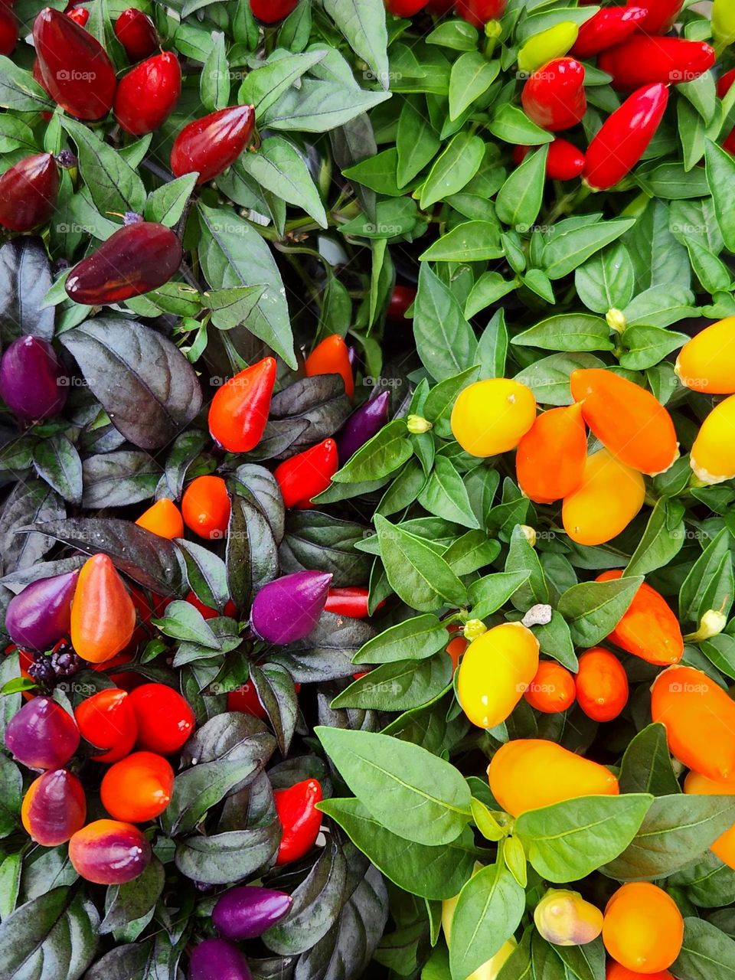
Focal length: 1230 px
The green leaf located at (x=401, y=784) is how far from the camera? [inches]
10.6 in
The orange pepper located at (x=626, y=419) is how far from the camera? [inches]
11.4 in
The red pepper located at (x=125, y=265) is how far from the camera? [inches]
11.1 in
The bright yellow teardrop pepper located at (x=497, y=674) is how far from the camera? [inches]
10.6 in
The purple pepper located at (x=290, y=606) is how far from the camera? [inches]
11.5 in
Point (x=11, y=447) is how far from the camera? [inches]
12.5 in
